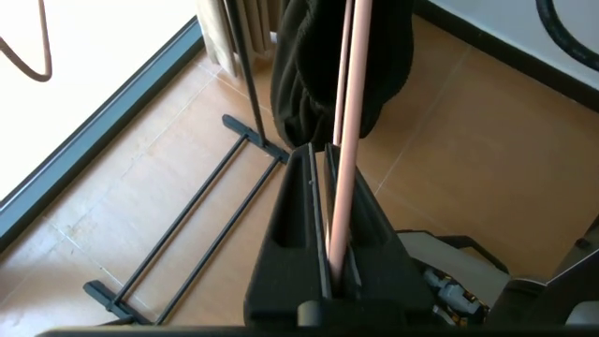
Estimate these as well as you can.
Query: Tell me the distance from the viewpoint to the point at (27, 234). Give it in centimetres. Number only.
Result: 111.2
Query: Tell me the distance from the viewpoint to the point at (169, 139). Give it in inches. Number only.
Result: 48.6
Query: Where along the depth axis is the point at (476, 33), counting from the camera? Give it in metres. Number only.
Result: 1.275
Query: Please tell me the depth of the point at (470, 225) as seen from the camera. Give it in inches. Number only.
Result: 43.3
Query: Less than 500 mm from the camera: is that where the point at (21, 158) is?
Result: no
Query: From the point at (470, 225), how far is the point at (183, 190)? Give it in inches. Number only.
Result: 42.1
